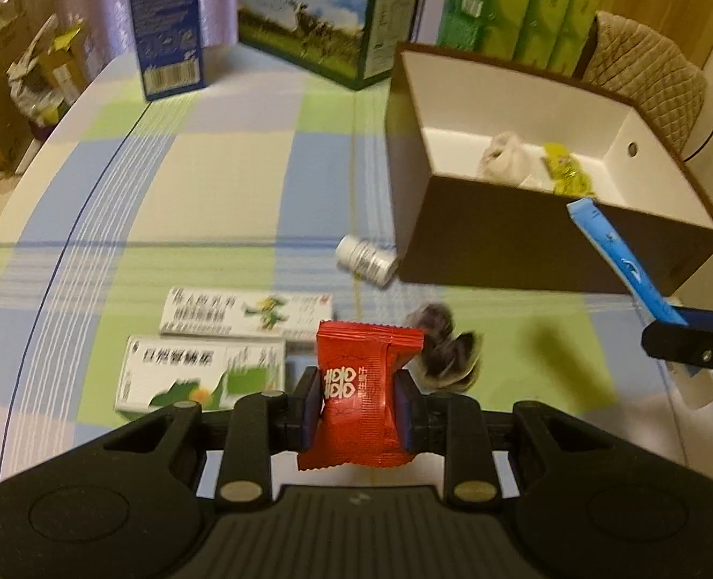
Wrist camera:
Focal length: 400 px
The z-distance from the camera to the red candy packet located at <362, 386> is 14.1 cm.
Going straight from the dark scrunchie located at <445, 354> to the blue carton located at <166, 16> covers 50.1 cm.
Between the small white bottle located at <367, 261> and the tube located at <619, 257>, the object deeper in the scene is the small white bottle.
